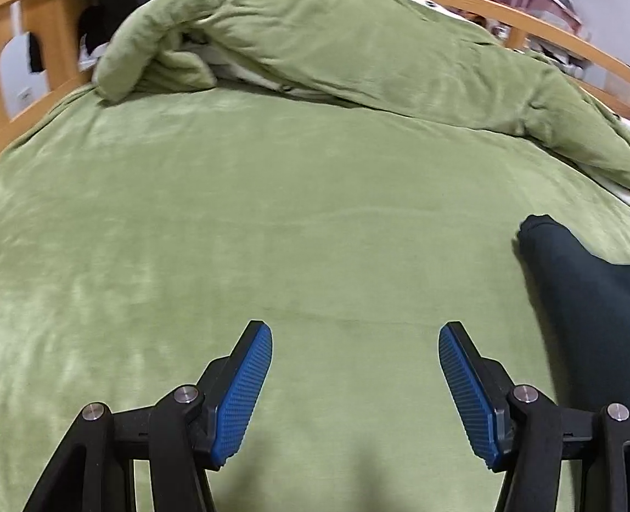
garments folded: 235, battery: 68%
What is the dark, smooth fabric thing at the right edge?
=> Apparently a piece of dark clothing
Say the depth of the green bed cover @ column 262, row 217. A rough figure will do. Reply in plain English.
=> That's 36 centimeters.
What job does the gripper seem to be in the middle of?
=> Probably handling or folding clothing
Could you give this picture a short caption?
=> Gripper above a neatly spread bed
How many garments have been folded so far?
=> So far, 235 garments have been folded.
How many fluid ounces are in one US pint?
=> 16 fluid ounces
